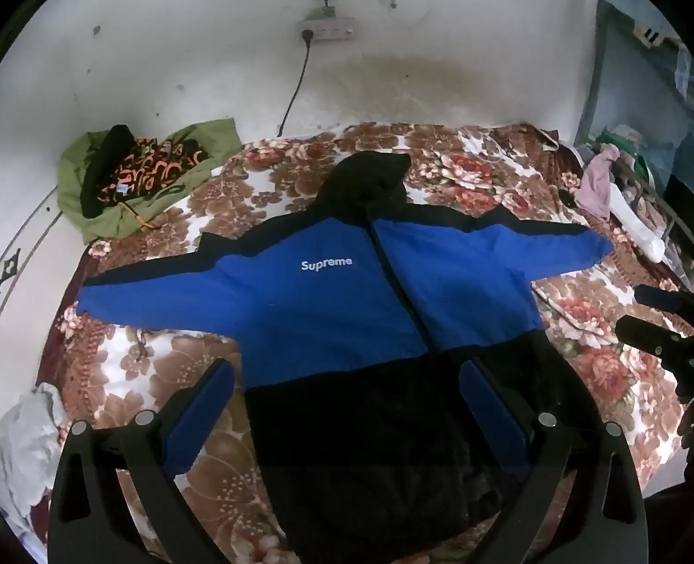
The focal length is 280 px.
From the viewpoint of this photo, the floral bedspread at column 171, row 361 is 39.8 cm away.
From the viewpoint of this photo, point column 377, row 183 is 67.0 cm away.
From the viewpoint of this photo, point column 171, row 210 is 69.1 cm away.
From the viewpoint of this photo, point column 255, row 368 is 37.8 cm away.
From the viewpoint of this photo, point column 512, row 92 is 75.7 cm away.
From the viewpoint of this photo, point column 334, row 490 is 26.4 cm away.
